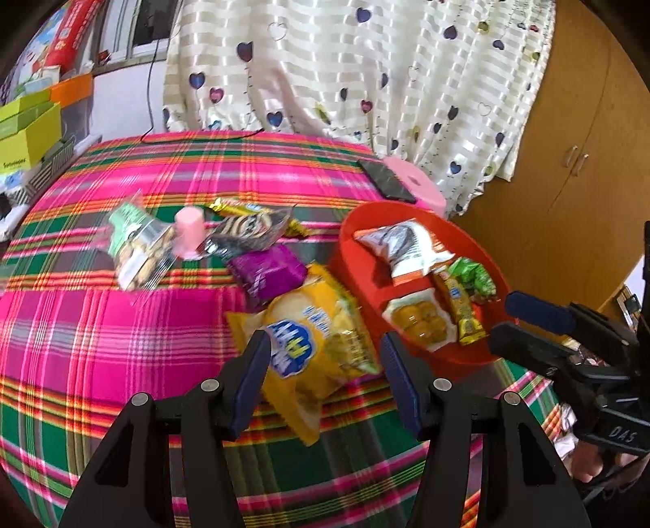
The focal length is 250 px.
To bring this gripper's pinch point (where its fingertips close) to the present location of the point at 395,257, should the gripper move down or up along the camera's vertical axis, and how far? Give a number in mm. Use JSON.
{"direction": "up", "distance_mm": 50}

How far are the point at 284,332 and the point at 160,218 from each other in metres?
0.225

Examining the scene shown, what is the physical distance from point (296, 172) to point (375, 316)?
1.059ft

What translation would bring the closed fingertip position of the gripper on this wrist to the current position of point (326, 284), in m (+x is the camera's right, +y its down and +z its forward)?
(0.002, -0.026, 0.054)

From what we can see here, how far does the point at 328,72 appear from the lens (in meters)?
0.511

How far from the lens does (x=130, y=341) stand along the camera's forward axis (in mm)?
150

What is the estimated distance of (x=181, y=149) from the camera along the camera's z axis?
15.38 inches

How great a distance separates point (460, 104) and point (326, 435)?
3.259 feet

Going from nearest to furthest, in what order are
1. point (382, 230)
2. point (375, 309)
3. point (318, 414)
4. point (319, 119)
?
point (318, 414) < point (375, 309) < point (382, 230) < point (319, 119)

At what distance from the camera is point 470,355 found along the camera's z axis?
0.675 ft

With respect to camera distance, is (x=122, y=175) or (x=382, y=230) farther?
(x=122, y=175)

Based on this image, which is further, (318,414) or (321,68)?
(321,68)

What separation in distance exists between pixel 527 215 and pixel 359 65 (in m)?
0.788

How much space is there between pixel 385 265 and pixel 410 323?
87 millimetres

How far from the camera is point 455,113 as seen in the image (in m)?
0.681

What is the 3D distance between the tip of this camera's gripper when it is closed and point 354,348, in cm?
3.4

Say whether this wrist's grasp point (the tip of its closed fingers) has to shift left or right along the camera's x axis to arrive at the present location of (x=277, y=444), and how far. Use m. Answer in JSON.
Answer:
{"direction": "left", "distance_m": 0.030}

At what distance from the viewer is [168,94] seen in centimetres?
43.7

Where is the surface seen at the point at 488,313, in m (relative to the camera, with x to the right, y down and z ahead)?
(0.201, 0.050, 0.253)

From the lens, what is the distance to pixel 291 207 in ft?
1.058

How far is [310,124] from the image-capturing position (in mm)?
585

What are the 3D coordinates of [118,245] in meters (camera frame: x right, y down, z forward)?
(-0.173, -0.023, 0.158)

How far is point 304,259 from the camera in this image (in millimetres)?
261

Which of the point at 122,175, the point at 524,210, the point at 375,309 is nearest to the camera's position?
the point at 375,309

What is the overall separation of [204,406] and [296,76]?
665 mm

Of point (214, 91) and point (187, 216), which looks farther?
point (214, 91)

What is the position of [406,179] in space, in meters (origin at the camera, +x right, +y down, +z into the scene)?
(0.247, -0.276, 0.674)
